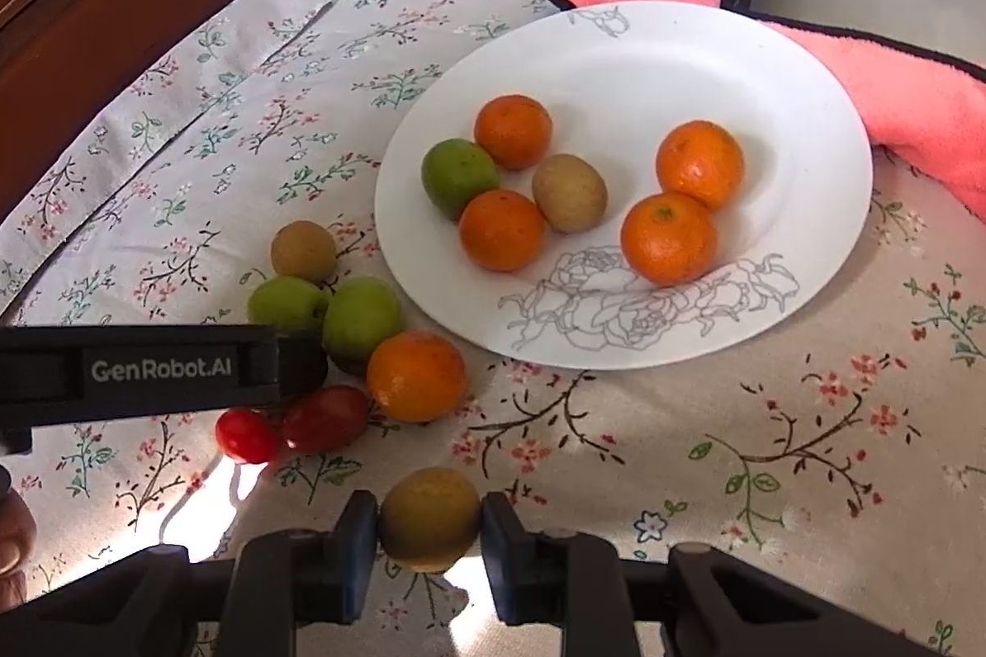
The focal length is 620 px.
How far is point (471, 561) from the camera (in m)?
0.18
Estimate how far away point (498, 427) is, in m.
0.20
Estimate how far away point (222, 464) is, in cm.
22.6
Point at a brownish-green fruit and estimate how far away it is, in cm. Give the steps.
Pixel: (431, 508)
Opposite edges: (429, 468), (429, 572)
Size in pixels = 572 - 468 = 104 px
Actual size ≈ 2.4 cm
Distance from the camera = focal length * actual size / size in pixels = 620 * 2.4 / 104 = 14.3 cm
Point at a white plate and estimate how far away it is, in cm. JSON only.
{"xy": [619, 73], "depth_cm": 25.6}
